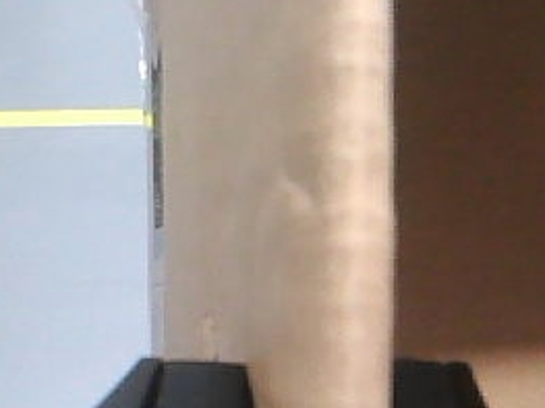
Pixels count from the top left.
Which of point (179, 230) and point (224, 162) is the camera farther from?
Looking at point (179, 230) and point (224, 162), the one further back is point (179, 230).
How much distance separates the camera from point (322, 96)?
The range from the camera to point (322, 96) is 0.095m.
Of point (199, 191) and point (446, 1), which sits deeper in the scene?
In this photo, of point (199, 191) and point (446, 1), the more distant one is point (446, 1).
how far away is point (519, 375) from the camera in this shot
From the viewpoint of this photo, point (519, 375) is 0.338m away.
Are the camera and point (282, 334) separated by more than 0.2m? (yes/no)
no
